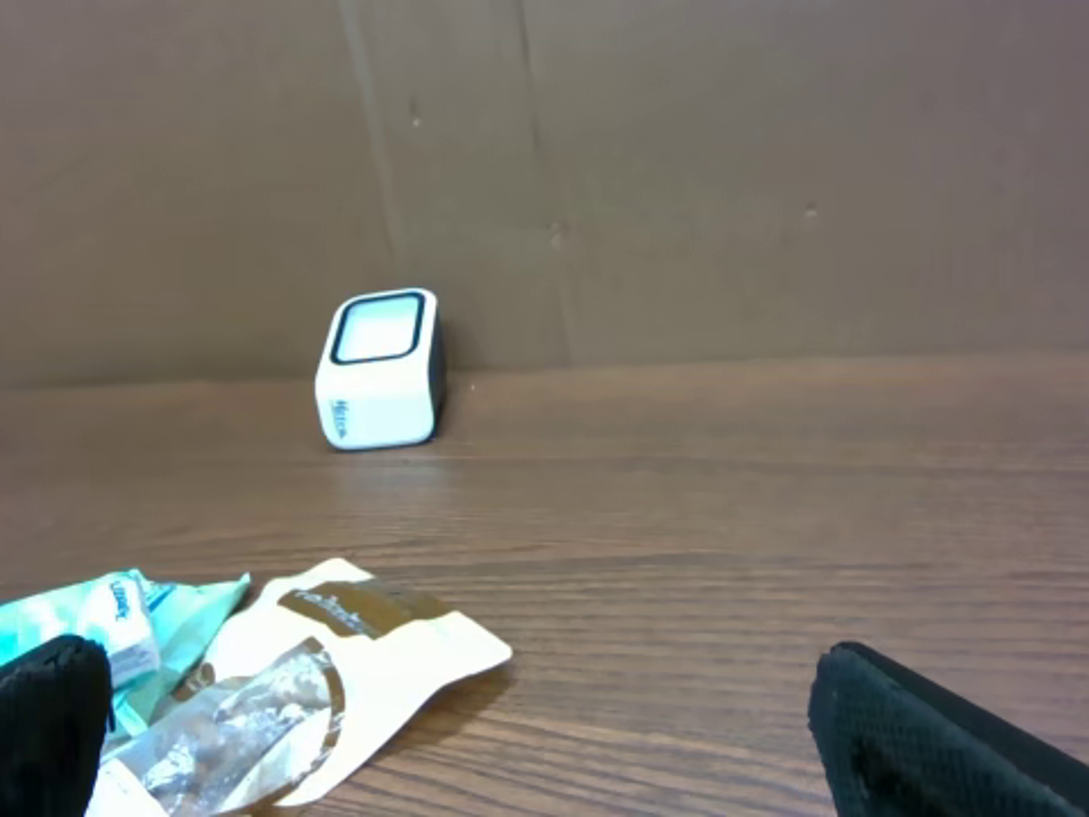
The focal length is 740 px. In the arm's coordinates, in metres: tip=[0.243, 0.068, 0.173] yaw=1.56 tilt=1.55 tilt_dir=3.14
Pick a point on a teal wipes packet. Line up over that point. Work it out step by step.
Teal wipes packet: at (121, 604)
Spot straight below the gripper: below the image
Offset right in the image ≈ -0.183 m
Offset up in the image ≈ 0.187 m
Image right, in the arm's axes = (cos(yaw), sin(yaw)) = (cos(1.56), sin(1.56)) = (0.011, 1.000)
Image up, in the arm's axes = (-sin(yaw), cos(yaw)) = (-1.000, 0.011)
Move = offset right × image right + offset up × image up = -0.183 × (0.011, 1.000) + 0.187 × (-1.000, 0.011) = (-0.189, -0.181) m
Target = tip + move = (0.243, 0.068) + (-0.189, -0.181) = (0.054, -0.113) m
Length of the move = √((-0.189)² + (-0.181)²) = 0.262 m
Lined up before the move (within 0.02 m)? 0.262 ≥ 0.02, so no
